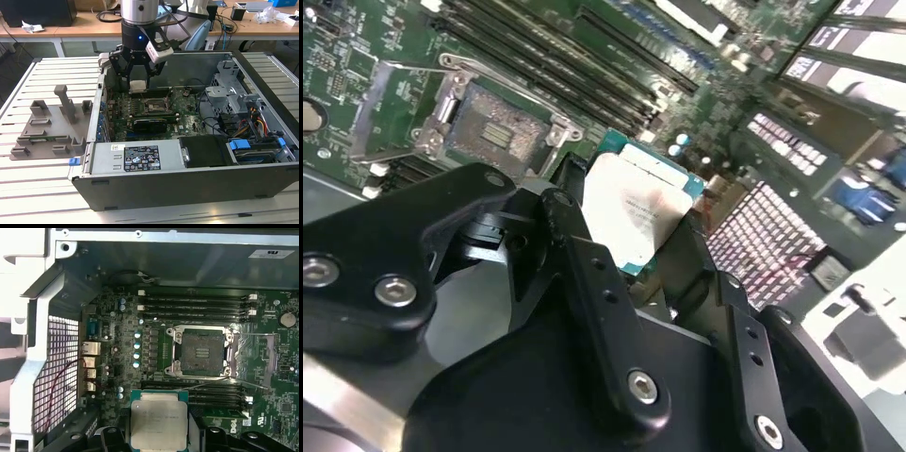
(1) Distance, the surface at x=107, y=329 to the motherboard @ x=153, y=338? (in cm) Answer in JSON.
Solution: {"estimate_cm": 6.7}
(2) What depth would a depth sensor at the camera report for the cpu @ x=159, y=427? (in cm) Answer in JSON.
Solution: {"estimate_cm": 15.0}
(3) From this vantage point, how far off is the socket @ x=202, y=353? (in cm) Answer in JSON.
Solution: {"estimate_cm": 27.8}
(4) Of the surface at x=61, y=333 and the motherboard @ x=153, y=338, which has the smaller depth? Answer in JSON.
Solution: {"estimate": "surface at x=61, y=333"}
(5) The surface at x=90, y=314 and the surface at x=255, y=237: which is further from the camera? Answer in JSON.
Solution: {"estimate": "surface at x=90, y=314"}
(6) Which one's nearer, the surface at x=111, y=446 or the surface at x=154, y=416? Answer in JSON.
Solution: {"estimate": "surface at x=111, y=446"}
